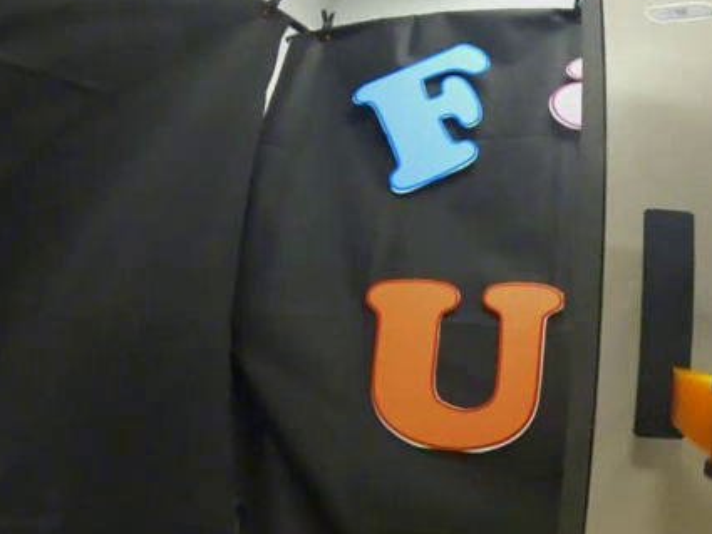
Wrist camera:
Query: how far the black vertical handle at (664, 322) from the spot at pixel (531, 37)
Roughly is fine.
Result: 90 cm.
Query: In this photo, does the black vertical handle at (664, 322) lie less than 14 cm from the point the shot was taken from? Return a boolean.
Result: False
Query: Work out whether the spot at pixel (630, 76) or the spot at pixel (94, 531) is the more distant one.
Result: The spot at pixel (94, 531).
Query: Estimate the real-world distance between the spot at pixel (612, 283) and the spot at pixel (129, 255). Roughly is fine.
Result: 73 cm.
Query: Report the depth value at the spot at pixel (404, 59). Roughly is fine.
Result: 104 cm.
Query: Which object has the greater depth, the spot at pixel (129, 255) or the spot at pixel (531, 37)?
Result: The spot at pixel (531, 37).
